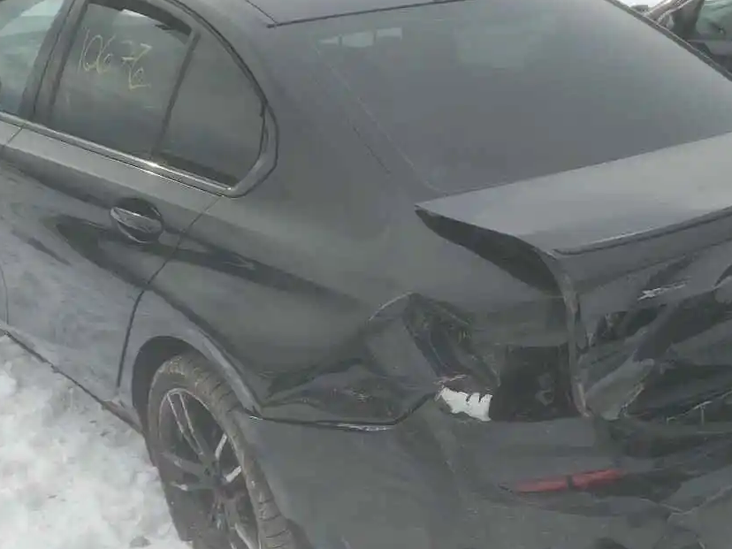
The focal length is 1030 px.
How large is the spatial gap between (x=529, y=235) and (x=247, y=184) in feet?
2.81

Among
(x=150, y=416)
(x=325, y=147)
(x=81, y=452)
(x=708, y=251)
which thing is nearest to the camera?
(x=708, y=251)

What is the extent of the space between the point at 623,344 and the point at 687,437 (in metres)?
0.33

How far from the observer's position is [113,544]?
3.16 metres

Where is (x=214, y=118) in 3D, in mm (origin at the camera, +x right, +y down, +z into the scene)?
(-403, -415, 2808)

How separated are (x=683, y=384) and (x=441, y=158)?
783 millimetres

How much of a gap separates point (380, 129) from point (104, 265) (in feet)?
3.34

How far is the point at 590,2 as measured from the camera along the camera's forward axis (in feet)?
11.3

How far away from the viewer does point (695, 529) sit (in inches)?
84.1

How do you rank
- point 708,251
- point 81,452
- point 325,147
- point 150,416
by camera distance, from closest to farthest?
1. point 708,251
2. point 325,147
3. point 150,416
4. point 81,452

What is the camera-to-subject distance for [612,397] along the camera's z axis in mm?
2020

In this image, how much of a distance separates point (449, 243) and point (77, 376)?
1.74 metres

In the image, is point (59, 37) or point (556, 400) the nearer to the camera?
point (556, 400)

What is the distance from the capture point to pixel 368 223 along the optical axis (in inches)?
92.1

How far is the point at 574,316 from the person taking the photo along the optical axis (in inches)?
77.5

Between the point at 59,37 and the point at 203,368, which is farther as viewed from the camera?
the point at 59,37

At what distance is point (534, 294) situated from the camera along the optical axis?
81.2 inches

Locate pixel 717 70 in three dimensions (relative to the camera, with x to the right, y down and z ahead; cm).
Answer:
(112, -65, 330)

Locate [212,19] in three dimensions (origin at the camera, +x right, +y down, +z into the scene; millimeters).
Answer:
(-416, -693, 2885)

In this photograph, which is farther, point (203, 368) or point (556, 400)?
point (203, 368)

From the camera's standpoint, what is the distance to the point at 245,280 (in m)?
2.55

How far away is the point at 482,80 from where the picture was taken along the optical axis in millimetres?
2828

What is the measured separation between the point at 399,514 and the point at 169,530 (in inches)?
48.4
